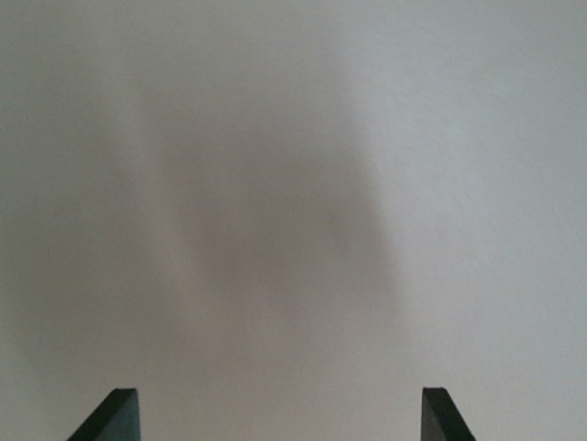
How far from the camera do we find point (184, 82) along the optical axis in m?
0.272

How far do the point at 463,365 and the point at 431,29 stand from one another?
0.194 meters

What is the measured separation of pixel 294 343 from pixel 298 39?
0.570ft

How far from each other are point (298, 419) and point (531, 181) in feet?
0.636

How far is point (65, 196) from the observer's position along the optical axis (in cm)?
28.2

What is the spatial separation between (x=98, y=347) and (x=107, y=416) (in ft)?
0.567

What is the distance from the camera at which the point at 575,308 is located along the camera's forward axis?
0.888ft

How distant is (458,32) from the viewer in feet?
0.863

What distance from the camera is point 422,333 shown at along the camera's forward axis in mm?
279

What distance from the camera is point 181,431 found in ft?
0.973

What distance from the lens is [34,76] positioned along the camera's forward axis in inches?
10.88

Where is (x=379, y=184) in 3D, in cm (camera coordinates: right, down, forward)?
(4.9, -2.0, 27.1)

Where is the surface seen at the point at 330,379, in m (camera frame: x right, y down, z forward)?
(0.022, 0.094, 0.284)

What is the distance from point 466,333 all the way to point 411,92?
142 millimetres

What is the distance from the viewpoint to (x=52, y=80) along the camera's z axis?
0.905 feet

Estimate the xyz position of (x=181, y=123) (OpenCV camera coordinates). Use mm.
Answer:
(-63, -55, 274)

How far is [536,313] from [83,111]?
28.5 centimetres

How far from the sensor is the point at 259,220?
0.276 meters
